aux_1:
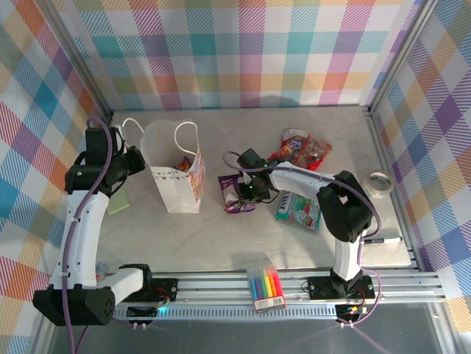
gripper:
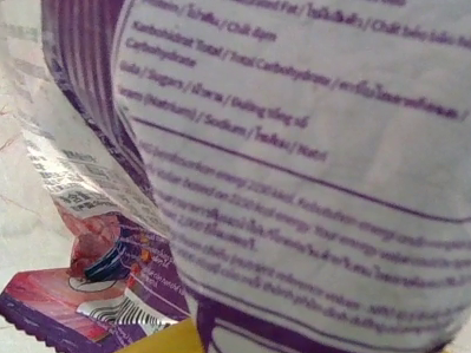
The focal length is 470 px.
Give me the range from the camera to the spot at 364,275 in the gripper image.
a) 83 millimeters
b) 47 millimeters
b) 47 millimeters

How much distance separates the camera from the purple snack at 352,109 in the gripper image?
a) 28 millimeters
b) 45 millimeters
b) 45 millimeters

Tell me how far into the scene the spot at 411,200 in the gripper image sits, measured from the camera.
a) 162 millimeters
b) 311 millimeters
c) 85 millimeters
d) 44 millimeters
d) 44 millimeters

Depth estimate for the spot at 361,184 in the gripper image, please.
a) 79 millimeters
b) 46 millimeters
b) 46 millimeters

